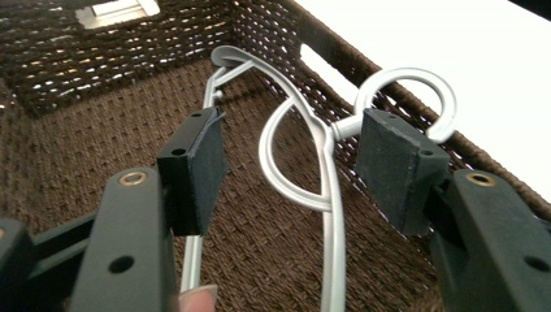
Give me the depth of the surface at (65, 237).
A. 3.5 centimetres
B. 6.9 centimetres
B

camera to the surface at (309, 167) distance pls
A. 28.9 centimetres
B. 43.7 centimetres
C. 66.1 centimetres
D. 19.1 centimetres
A

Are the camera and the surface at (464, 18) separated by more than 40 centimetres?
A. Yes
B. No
A

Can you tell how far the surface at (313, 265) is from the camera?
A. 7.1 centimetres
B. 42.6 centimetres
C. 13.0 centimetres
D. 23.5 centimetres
D

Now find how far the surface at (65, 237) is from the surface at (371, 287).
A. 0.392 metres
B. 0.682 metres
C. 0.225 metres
C

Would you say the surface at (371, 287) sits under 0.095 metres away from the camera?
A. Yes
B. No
B

